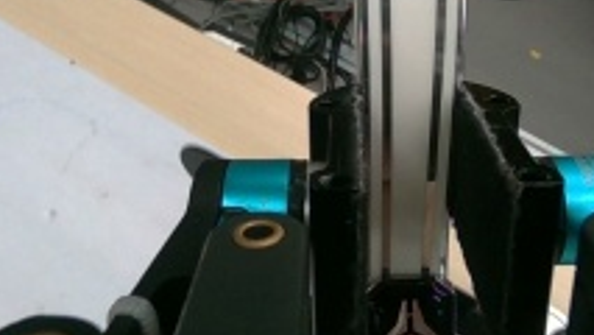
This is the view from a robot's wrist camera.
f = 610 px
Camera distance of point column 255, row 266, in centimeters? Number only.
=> 6.5
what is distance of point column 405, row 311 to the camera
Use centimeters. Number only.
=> 10.1
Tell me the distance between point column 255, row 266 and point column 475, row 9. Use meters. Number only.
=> 1.389
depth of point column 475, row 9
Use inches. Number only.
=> 52.7
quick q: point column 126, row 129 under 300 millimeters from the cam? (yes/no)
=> no
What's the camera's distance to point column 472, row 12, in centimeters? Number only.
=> 133.5
